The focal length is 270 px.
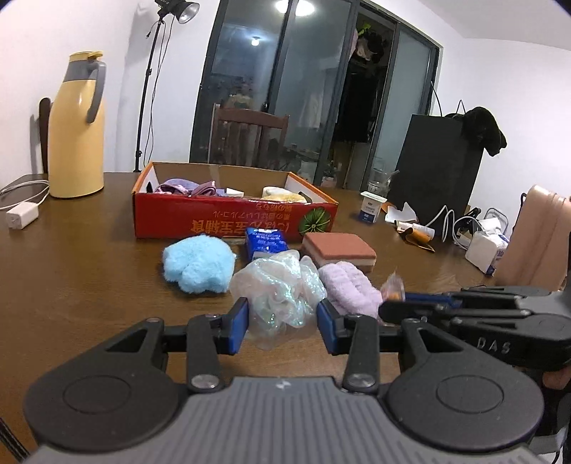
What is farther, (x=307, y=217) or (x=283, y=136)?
(x=283, y=136)

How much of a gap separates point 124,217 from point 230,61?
1925 mm

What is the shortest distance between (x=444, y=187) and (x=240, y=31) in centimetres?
198.7

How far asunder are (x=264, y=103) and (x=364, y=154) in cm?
120.9

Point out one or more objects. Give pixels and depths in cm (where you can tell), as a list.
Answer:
- red box (228, 217): 38.3 cm
- iridescent mesh pouf (278, 289)
- table (71, 286): 22.6 cm

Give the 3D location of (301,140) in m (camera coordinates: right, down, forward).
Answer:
(0.151, -0.880, 2.284)

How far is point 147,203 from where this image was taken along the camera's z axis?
0.328 metres

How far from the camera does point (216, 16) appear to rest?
4.798 feet

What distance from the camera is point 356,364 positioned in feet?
0.220

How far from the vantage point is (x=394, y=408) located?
4.7cm

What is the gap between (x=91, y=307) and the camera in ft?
0.692

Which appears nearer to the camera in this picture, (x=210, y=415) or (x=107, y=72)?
(x=210, y=415)

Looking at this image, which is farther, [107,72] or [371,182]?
[107,72]

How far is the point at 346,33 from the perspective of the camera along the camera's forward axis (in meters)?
1.842

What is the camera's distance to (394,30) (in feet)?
6.284

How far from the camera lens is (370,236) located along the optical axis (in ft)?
1.802

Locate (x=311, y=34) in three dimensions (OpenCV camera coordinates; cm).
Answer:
(23.4, -175.9, 179.2)

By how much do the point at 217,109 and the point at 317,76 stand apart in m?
1.277
